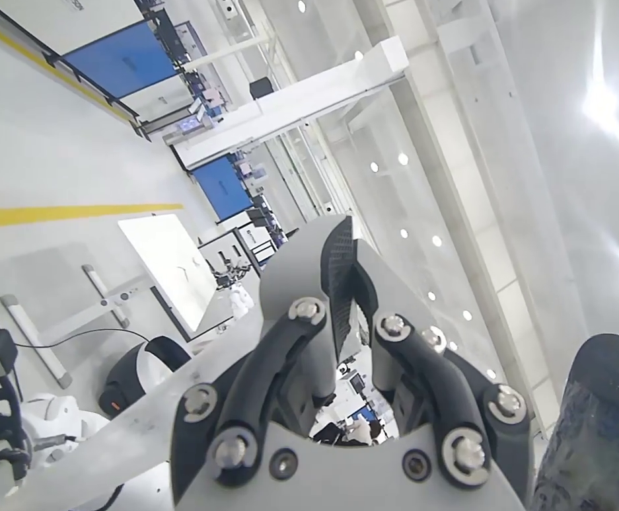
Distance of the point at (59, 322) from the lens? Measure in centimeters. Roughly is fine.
Maybe 178cm.
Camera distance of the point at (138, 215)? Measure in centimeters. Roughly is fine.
It's 358cm away.
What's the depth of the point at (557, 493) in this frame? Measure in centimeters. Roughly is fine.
The camera is 25cm from the point at (557, 493).
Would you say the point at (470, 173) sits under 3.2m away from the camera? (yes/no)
No
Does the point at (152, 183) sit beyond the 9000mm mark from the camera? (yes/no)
No
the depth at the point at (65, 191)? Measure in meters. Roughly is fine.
The depth is 2.48m.
